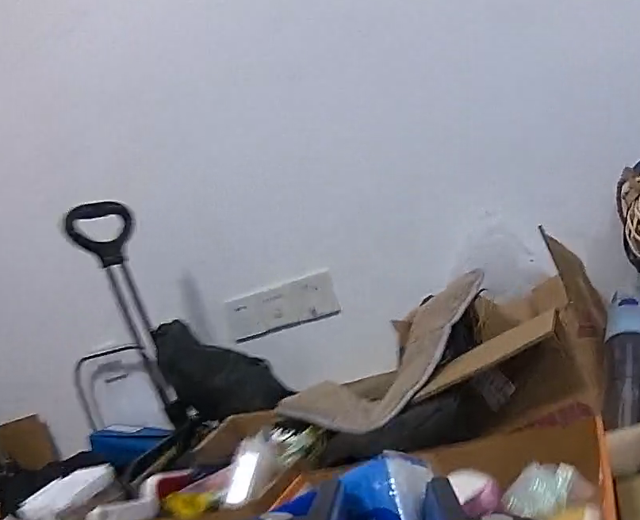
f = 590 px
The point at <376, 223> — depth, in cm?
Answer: About 113.1cm from the camera.
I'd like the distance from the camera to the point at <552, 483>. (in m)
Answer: It's roughly 0.441m from the lens.
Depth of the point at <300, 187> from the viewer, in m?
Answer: The point at <300, 187> sits about 1.175m away.
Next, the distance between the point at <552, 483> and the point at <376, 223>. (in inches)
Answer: Approximately 29.2in.
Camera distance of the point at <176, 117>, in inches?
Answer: It's roughly 49.2in from the lens.
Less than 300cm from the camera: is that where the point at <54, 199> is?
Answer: yes
